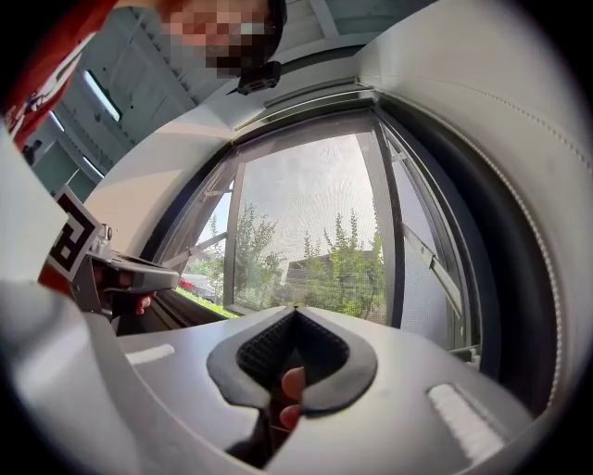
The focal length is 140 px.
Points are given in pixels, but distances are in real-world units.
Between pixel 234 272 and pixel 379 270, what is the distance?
598 mm

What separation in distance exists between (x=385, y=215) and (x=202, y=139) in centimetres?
80.2

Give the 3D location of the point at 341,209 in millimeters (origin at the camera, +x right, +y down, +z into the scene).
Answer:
(163, -100, 479)

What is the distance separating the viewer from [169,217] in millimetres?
385

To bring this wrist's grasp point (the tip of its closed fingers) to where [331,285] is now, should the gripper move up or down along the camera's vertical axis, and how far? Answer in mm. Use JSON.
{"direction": "down", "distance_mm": 110}

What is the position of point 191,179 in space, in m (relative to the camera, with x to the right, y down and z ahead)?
(-0.419, -0.234, 0.467)

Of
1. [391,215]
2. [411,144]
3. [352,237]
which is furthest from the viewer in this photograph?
[352,237]

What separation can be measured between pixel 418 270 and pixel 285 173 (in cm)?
58.8

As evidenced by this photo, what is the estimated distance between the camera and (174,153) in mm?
382

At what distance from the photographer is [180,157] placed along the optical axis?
40.6 centimetres

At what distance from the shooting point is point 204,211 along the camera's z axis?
522 millimetres

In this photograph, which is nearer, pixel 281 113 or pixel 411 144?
pixel 411 144

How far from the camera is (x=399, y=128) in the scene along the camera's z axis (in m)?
0.23

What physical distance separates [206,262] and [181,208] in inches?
9.38

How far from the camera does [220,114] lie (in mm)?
547

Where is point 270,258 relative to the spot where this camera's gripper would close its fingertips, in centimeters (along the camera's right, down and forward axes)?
(-9.6, 3.1, 45.4)

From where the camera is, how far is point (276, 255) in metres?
0.55

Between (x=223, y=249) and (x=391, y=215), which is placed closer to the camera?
(x=391, y=215)

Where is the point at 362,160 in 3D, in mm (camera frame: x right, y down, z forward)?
(256, -295, 466)

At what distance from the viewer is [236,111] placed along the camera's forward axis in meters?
0.65

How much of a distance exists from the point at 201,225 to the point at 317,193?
48.5 centimetres

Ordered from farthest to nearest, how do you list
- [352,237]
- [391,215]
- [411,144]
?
[352,237] → [391,215] → [411,144]

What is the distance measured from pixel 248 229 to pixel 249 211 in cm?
8.8

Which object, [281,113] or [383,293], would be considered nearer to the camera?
[383,293]

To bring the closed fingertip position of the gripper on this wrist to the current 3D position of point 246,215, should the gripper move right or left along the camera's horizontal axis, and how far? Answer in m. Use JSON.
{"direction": "left", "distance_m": 0.225}

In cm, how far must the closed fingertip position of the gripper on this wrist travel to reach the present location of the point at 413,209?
38.1

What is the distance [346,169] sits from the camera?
488 mm
